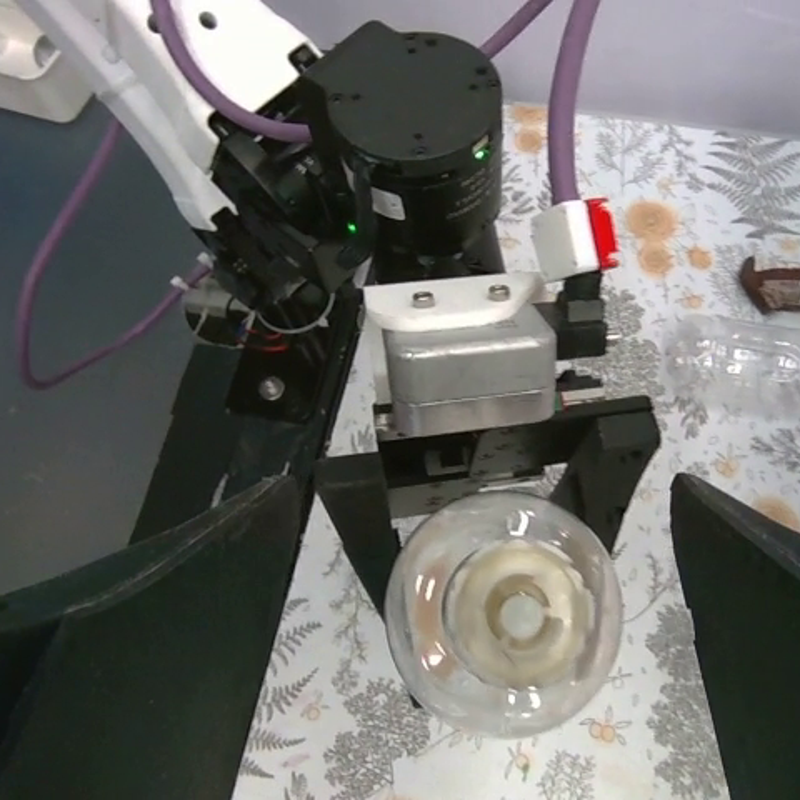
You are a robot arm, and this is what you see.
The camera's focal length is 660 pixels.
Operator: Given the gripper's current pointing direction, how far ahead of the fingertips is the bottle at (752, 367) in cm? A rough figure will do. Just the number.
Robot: 28
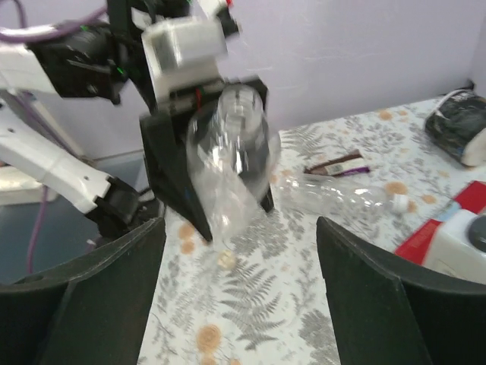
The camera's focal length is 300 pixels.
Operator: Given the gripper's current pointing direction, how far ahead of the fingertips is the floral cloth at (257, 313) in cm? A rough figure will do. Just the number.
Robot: 6
